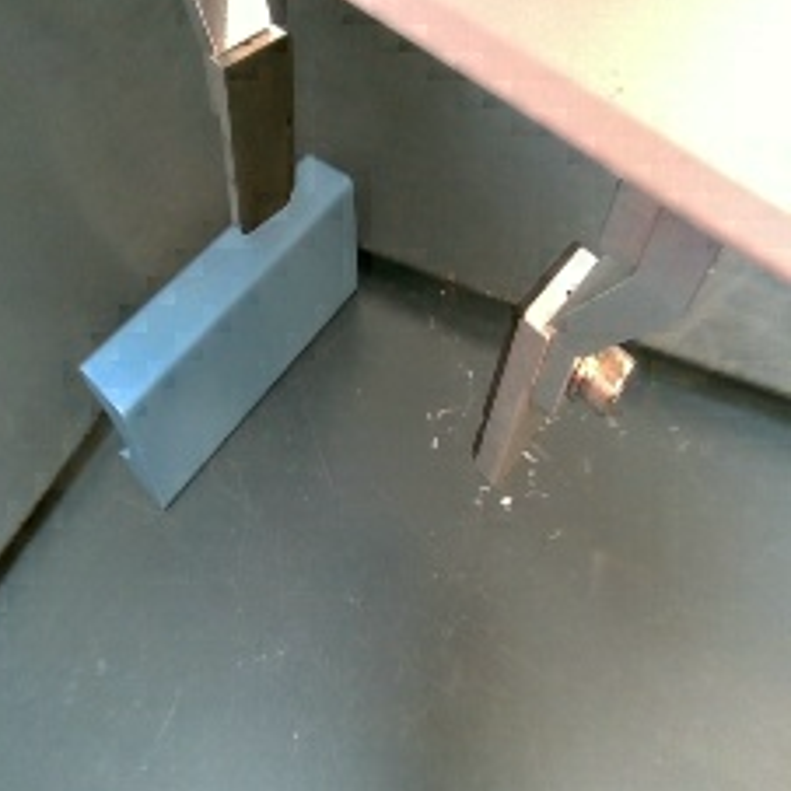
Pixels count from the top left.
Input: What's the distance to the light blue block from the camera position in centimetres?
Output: 16.4 centimetres.
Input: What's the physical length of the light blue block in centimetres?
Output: 10.0 centimetres.
